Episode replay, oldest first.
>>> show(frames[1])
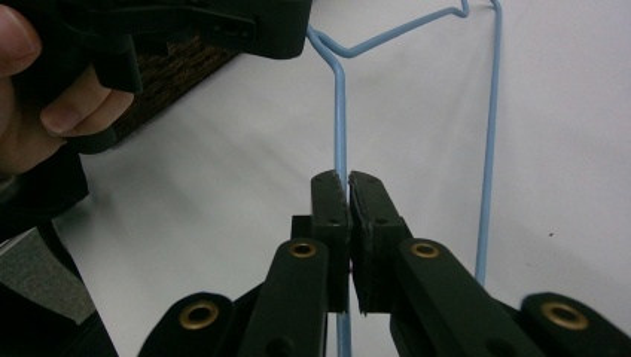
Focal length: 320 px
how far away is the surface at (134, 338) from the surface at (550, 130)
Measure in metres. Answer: 0.288 m
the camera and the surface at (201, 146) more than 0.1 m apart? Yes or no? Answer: yes
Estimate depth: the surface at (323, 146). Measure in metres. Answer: 0.235 m
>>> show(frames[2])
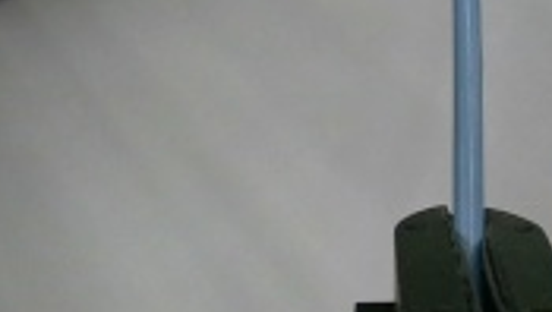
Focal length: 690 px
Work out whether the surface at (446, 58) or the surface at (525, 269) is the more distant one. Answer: the surface at (446, 58)
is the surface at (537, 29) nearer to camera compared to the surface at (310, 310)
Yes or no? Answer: no
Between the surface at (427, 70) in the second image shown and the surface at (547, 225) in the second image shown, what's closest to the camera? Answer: the surface at (547, 225) in the second image shown
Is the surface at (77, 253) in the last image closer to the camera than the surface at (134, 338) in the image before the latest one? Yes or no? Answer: no
